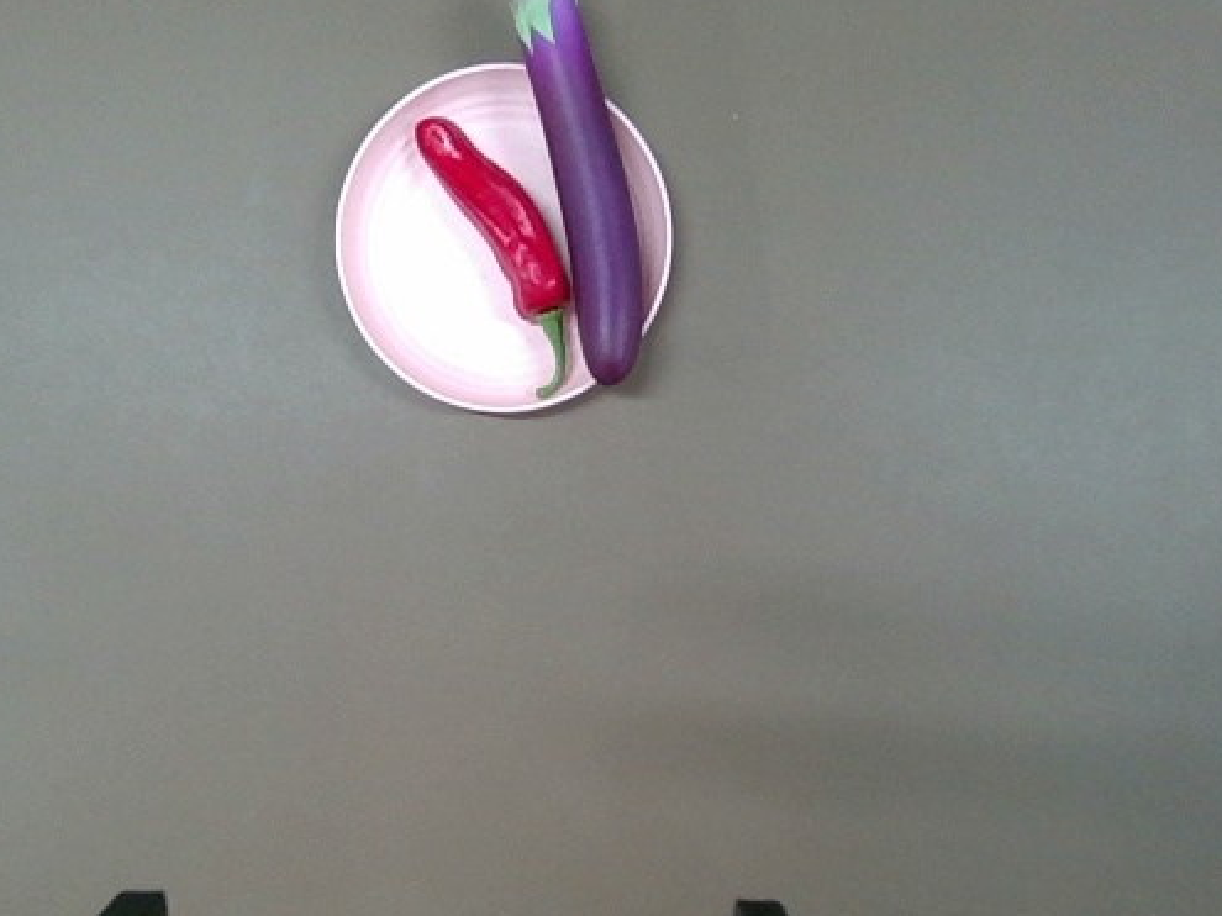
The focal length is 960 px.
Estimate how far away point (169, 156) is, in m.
0.582
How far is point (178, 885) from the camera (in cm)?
64.4
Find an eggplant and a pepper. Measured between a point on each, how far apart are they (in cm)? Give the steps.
Eggplant: at (566, 87), depth ≈ 51.1 cm
Pepper: at (485, 188), depth ≈ 54.3 cm
Gap in the image plane ≈ 6.1 cm
Depth gap = 54.3 - 51.1 = 3.2 cm
Straight-line distance = √(gap in the image plane² + depth gap²) = √(6.1² + 3.2²) = 6.9 cm
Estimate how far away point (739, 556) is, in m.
0.601
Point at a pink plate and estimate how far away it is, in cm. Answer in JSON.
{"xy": [423, 285], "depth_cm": 58.1}
